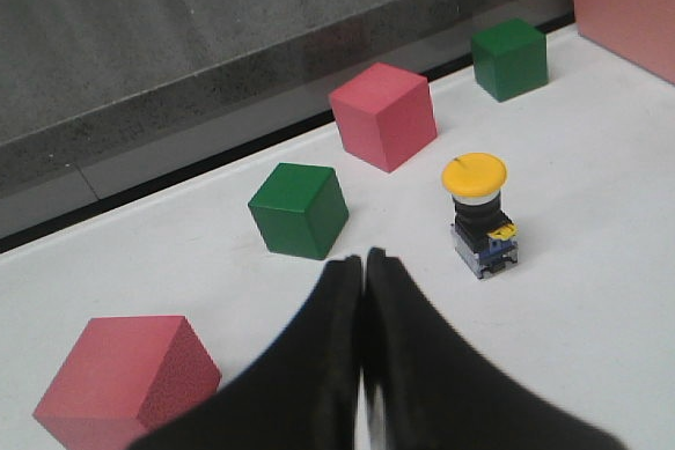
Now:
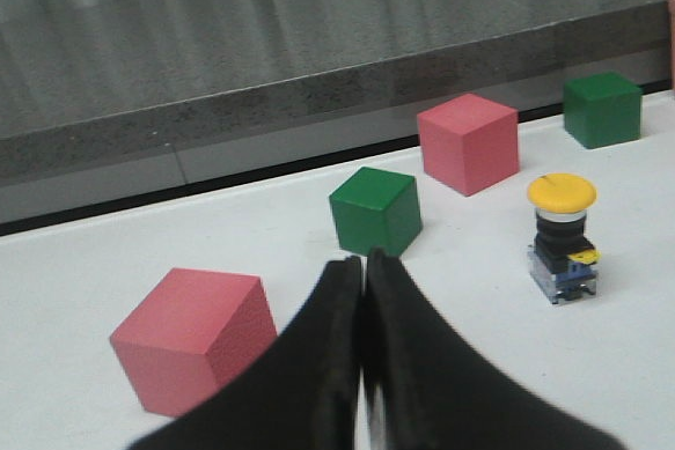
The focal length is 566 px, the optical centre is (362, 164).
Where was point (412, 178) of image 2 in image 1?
[331, 169]
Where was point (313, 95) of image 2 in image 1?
[216, 88]
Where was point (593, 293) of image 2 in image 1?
[515, 261]
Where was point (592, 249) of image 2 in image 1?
[509, 224]
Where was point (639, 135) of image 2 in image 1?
[547, 80]
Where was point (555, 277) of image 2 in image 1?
[477, 255]
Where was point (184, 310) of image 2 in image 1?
[108, 367]
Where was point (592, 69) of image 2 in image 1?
[497, 16]
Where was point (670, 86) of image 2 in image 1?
[574, 20]
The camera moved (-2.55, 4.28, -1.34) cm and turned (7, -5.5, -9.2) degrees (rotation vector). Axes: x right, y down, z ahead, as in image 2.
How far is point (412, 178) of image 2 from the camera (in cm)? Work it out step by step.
Same point in image 1: (331, 169)
Lens distortion: small
With the camera's turn undone = (331, 169) rotated by (-7, 5.5, 9.2) degrees = (379, 238)
Disparity in y = 238 - 178 = 60 px
Pixels from centre = 238 - 164 = 74 px
Depth = (focal length × move down - pixels from centre × move ahead) / disparity = (566 × 4.28 - 74 × (-1.34)) / 60 = (2422.48 - (-99.16)) / 60 = 2521.64 / 60 = 42.0 cm
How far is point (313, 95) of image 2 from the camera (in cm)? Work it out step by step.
Same point in image 1: (216, 88)
Lens distortion: small
With the camera's turn undone = (216, 88) rotated by (-7, 5.5, 9.2) degrees = (282, 141)
Disparity in y = 141 - 95 = 46 px
Pixels from centre = 141 - 164 = -23 px
Depth = (focal length × move down - pixels from centre × move ahead) / disparity = (566 × 4.28 - (-23) × (-1.34)) / 46 = (2422.48 - 30.82) / 46 = 2391.66 / 46 = 52.0 cm
